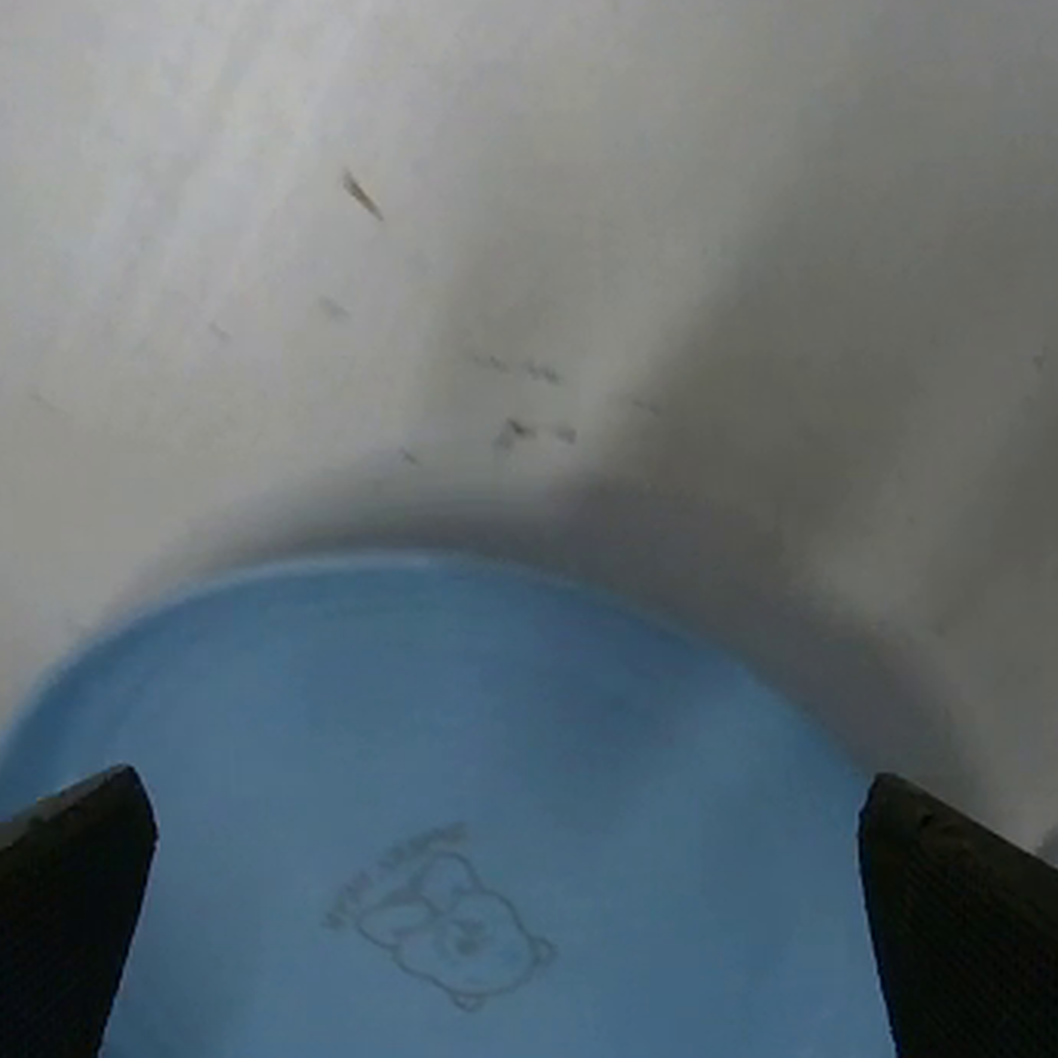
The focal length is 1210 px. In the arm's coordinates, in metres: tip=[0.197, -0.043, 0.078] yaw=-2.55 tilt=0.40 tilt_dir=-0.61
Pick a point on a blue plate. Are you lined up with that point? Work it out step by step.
Blue plate: at (501, 1016)
Where the gripper would land: (586, 552)
Offset right in the image ≈ -0.016 m
Offset up in the image ≈ -0.114 m
Image right, in the arm's axes = (cos(yaw), sin(yaw)) = (cos(-2.55), sin(-2.55)) = (-0.830, -0.558)
Image up, in the arm's axes = (-sin(yaw), cos(yaw)) = (0.558, -0.830)
Move = offset right * image right + offset up * image up = -0.016 * (-0.830, -0.558) + (-0.114) * (0.558, -0.830) = (-0.050, 0.104) m
Goal = tip + move = (0.197, -0.043) + (-0.050, 0.104) = (0.147, 0.061) m
Length of the move = sqrt((-0.050)^2 + 0.104^2) = 0.115 m
Lined up (within 0.02 m)? 0.115 >= 0.02, so no
